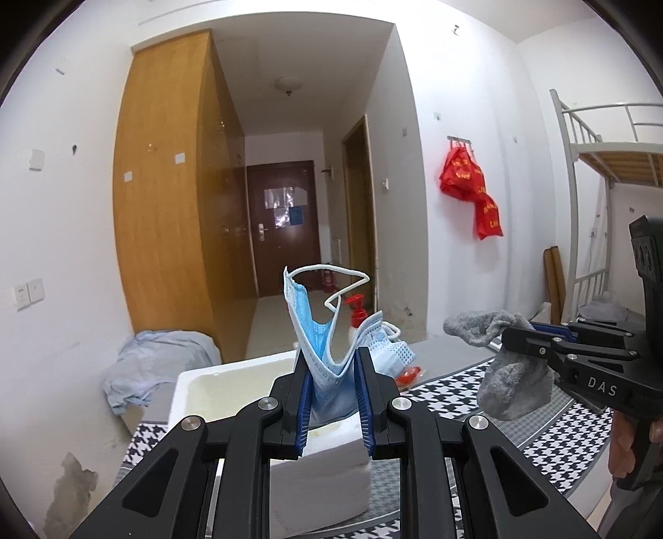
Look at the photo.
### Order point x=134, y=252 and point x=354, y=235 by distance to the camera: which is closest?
Point x=134, y=252 is in front.

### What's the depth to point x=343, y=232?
It's roughly 3.11 meters from the lens.

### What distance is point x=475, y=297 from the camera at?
Close to 1.57 meters.

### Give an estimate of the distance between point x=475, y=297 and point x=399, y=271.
About 0.59 meters, straight-line.

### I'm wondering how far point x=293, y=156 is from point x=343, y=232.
I get 1.57 meters.

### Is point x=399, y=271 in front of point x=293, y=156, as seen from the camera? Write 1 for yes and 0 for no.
1

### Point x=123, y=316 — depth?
The depth is 1.13 meters.

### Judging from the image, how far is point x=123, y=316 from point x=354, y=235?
Just about 2.40 meters.

